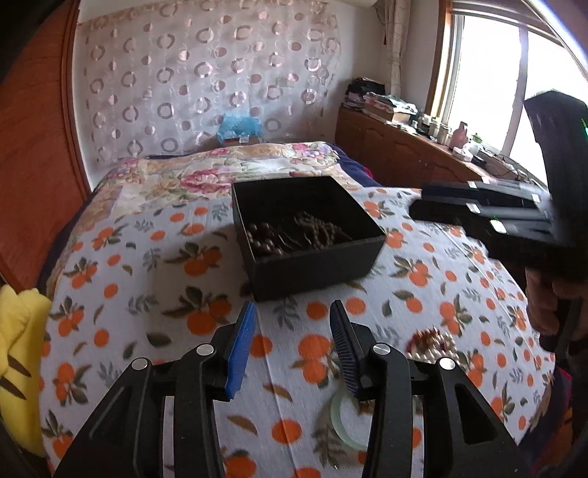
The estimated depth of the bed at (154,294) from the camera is 0.19 m.
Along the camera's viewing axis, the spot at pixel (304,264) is 0.18 m out.
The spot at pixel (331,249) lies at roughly 0.18 m from the camera.
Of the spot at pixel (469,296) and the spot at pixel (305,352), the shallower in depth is the spot at pixel (305,352).
